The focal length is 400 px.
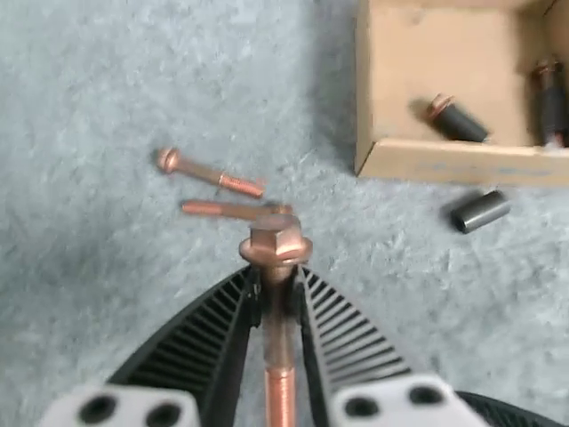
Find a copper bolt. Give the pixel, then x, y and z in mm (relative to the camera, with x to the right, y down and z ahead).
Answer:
[277,258], at (-2, 13, 110)

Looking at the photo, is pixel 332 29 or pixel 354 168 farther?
pixel 332 29

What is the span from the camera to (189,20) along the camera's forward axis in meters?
0.32

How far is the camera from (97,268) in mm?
261

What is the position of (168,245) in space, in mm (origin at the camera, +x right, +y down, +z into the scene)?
(-77, 22, 266)

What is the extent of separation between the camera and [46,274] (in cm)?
25.9

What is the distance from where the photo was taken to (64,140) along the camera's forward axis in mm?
287

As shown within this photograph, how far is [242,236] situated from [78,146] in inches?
5.29

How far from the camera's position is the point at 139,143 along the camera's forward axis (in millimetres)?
287

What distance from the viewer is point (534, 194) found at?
28.1 cm

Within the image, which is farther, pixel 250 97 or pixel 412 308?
pixel 250 97

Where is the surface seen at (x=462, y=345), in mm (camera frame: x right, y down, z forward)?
(111, 83, 250)

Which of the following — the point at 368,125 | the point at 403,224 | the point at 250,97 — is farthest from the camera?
the point at 250,97

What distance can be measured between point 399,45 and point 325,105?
7.8 cm

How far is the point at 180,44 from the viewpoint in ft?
1.02

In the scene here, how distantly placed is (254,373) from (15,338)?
0.15 metres

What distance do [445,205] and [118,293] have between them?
8.88 inches

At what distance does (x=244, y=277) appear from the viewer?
4.66 inches
